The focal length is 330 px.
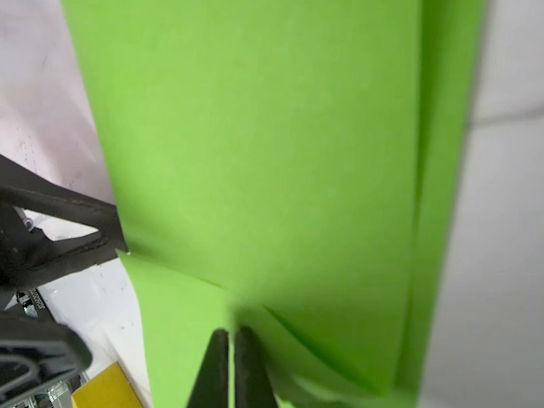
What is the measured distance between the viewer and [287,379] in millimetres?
90

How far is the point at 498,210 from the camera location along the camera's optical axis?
47 mm

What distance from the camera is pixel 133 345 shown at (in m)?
0.182

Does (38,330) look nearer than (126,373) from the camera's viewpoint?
Yes

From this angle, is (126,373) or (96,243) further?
(126,373)

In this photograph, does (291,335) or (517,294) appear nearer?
(517,294)

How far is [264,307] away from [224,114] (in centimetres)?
4.7

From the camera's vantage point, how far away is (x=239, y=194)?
72 mm

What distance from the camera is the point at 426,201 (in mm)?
52

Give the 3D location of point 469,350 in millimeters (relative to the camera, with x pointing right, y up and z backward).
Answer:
(29, -20, -58)

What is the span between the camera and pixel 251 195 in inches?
2.76

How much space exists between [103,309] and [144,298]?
8.7cm

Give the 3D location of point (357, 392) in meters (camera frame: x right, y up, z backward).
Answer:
(0.017, -0.036, -0.076)

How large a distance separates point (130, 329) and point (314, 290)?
13.9cm

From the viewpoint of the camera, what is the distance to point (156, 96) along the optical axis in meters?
0.069

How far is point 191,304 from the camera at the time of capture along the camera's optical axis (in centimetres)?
11.2

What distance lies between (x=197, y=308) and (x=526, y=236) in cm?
8.9

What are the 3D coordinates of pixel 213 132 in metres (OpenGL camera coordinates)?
(-0.012, 0.014, -0.066)

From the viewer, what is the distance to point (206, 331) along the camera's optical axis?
0.369ft

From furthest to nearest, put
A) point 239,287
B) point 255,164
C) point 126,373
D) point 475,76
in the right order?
1. point 126,373
2. point 239,287
3. point 255,164
4. point 475,76

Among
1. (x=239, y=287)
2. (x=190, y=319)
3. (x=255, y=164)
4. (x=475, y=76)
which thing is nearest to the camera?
(x=475, y=76)
